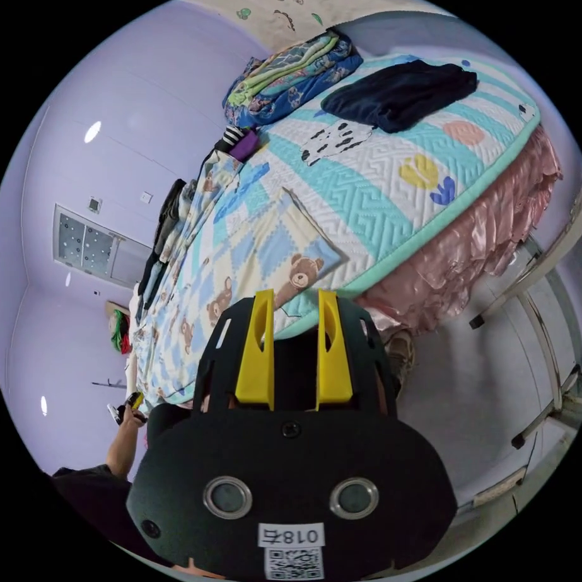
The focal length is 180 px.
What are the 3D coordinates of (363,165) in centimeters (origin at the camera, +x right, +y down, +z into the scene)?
(9.8, -17.2, 19.7)

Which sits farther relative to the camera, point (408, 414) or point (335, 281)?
point (408, 414)

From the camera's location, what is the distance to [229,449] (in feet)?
0.12

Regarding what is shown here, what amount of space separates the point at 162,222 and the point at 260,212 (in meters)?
0.65

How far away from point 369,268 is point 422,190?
4.45 inches

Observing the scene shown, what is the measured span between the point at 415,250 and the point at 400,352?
0.47 metres

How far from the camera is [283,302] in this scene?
21.8cm

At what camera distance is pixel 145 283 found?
830mm

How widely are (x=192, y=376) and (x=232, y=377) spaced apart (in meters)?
0.38

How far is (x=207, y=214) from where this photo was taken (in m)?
0.58

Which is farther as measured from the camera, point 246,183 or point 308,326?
point 246,183

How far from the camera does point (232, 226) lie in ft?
1.31

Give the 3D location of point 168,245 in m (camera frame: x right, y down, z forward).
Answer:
(-0.583, -0.217, 0.713)

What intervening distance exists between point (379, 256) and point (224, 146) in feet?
2.22

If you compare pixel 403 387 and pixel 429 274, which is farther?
pixel 403 387

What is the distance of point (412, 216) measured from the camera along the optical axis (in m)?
0.15

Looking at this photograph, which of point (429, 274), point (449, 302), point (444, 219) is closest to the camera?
point (444, 219)

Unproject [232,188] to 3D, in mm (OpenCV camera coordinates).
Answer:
(-194, -343, 522)

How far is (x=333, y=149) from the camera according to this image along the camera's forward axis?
264 mm

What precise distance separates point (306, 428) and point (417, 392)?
0.70 metres

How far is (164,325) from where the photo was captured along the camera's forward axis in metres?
0.54

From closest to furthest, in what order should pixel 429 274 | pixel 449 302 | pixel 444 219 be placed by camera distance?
pixel 444 219 < pixel 429 274 < pixel 449 302

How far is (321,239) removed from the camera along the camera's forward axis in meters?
0.21
